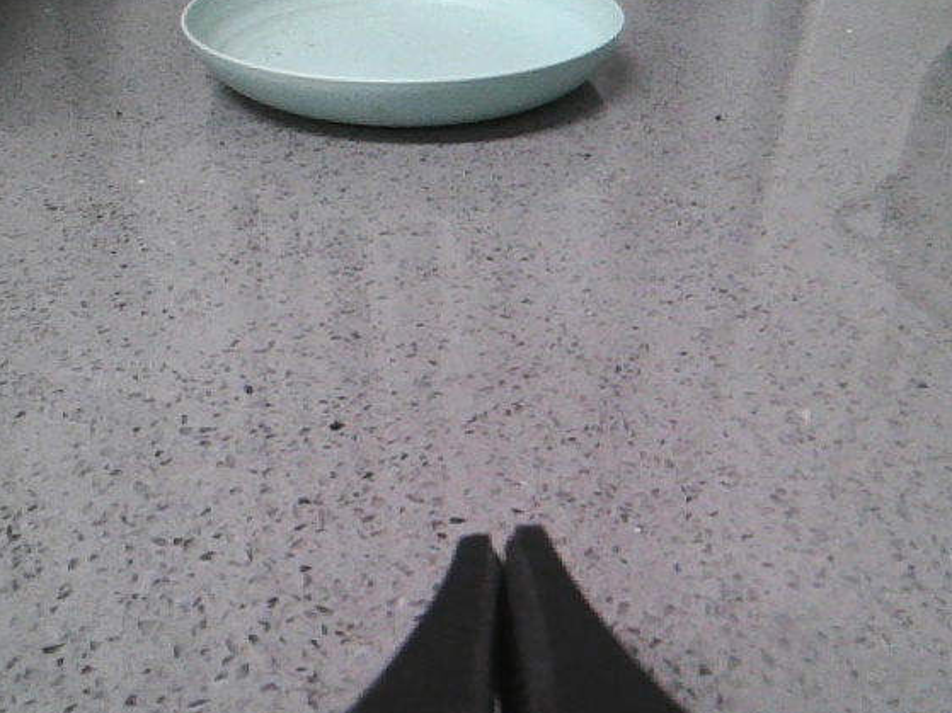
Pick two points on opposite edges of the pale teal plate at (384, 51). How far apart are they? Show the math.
Actual size ~ 16.9 cm
Opposite edges: (198, 51), (608, 51)
Apparent size = 608 - 198 = 410 px
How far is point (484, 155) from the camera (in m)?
0.33
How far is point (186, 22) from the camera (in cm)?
37.7
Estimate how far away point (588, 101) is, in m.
0.38
